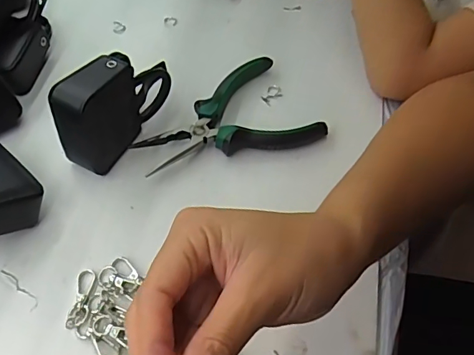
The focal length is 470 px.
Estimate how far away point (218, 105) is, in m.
0.383
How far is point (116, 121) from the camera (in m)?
0.353
